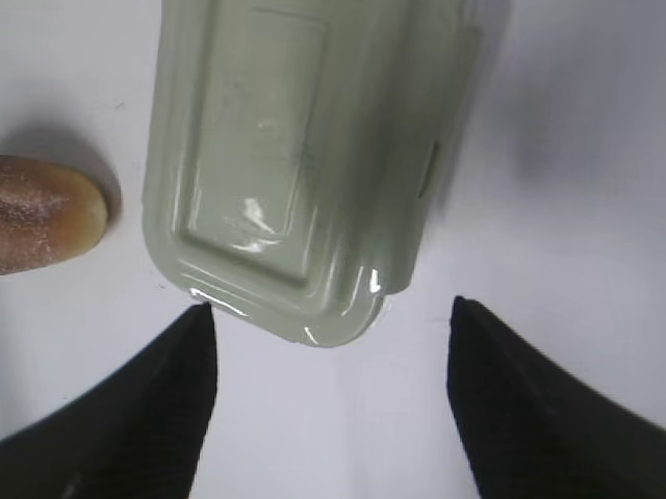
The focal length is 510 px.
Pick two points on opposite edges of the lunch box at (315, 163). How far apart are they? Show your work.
Physical size ≈ 11.4 cm
Edge pixels: (149, 147), (449, 177)
Apparent size = √((449 − 149)² + (177 − 147)²) = 301 px
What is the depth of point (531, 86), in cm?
18.2
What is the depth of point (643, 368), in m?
0.185
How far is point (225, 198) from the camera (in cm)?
17.6
